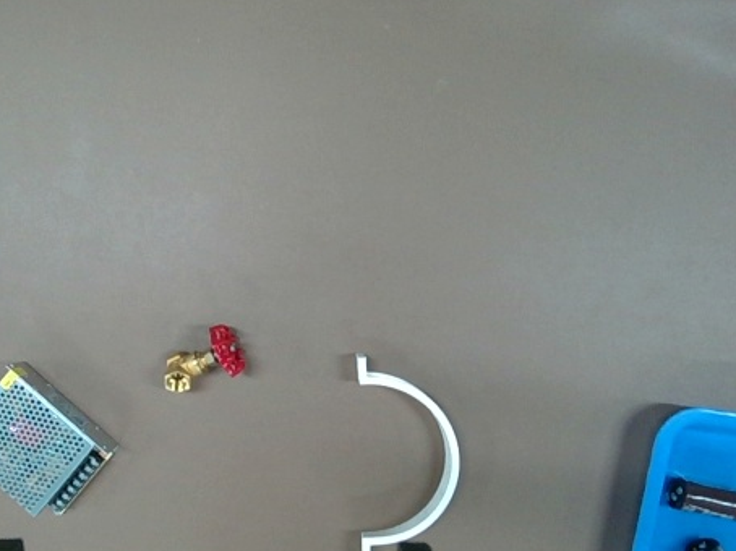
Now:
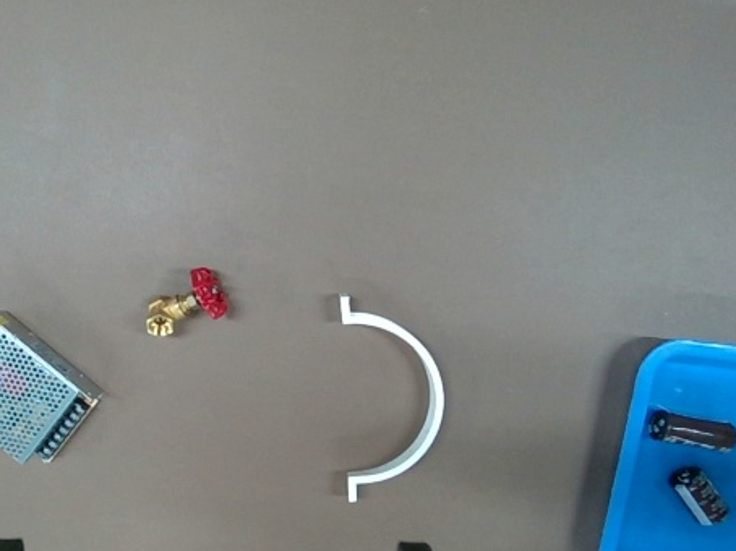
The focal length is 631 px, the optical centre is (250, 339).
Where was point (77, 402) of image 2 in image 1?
[92, 455]
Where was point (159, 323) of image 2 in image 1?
[177, 379]
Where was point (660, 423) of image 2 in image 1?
[678, 491]
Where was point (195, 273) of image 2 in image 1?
[214, 330]
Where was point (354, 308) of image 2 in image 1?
[370, 368]
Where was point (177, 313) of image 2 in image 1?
[195, 370]
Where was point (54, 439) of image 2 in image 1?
[67, 492]
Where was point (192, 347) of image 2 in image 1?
[208, 403]
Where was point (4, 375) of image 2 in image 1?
[20, 426]
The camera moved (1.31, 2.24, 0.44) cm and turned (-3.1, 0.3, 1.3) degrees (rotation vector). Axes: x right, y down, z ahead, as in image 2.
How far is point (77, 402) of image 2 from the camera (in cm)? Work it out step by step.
In image 1: (92, 455)
Lens distortion: small
Without the rotation = (92, 455) rotated by (3.1, -0.3, -1.3) degrees = (92, 424)
Parallax in y = 424 − 402 = 22 px
Pixels from centre = 424 − 339 = 85 px
Depth = (focal length × move down − pixels from centre × move ahead) / parallax = (631 × 2.24 − 85 × 0.44) / 22 = (1413.44 − 37.4) / 22 = 1376.04 / 22 = 62.5 cm
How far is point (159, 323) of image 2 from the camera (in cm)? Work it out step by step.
In image 1: (177, 379)
Lens distortion: small
Without the rotation = (177, 379) rotated by (3.1, -0.3, -1.3) degrees = (174, 347)
Parallax in y = 347 − 323 = 24 px
Pixels from centre = 347 − 339 = 8 px
Depth = (focal length × move down − pixels from centre × move ahead) / parallax = (631 × 2.24 − 8 × 0.44) / 24 = (1413.44 − 3.52) / 24 = 1409.92 / 24 = 58.7 cm
